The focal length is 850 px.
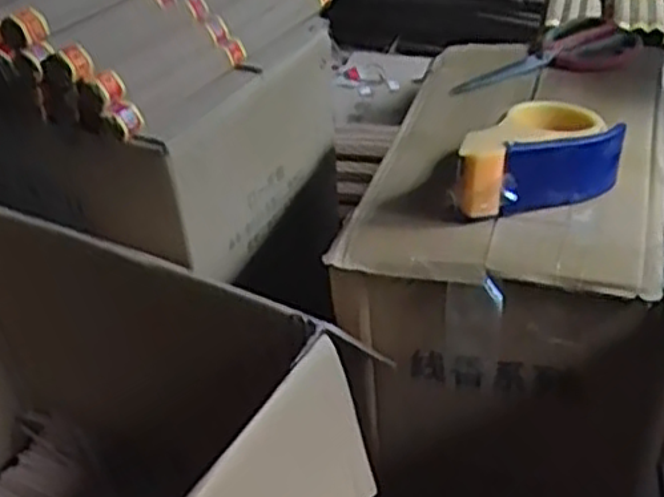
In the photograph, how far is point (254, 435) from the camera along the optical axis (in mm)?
513

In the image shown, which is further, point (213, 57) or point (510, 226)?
point (213, 57)

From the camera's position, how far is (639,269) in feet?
2.089

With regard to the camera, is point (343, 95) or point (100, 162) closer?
point (100, 162)

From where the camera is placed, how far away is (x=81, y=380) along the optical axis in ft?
2.764

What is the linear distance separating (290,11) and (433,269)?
0.406m

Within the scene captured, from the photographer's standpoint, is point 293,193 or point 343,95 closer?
point 293,193

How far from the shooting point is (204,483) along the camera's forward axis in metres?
0.488

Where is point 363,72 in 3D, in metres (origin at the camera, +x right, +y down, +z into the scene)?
(0.066, -0.365, 1.758)

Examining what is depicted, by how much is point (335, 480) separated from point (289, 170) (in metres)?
0.468

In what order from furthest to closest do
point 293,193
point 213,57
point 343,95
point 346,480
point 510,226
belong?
point 343,95 → point 293,193 → point 213,57 → point 510,226 → point 346,480

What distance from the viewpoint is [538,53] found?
909 millimetres

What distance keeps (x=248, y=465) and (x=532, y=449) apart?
0.342m

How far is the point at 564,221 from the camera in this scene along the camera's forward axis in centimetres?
68.2

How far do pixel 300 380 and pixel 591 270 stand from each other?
248mm

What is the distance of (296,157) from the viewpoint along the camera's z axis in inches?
39.20

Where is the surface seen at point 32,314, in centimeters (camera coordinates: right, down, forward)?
(-29.2, 6.4, 82.7)

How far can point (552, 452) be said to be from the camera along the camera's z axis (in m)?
0.752

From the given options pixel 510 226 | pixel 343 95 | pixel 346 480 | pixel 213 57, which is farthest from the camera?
pixel 343 95

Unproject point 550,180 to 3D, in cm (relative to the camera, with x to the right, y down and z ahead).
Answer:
(17.6, -5.5, 68.1)

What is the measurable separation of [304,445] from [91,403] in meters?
0.382

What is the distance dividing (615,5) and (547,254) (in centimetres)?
86.6

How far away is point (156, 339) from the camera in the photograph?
0.786m
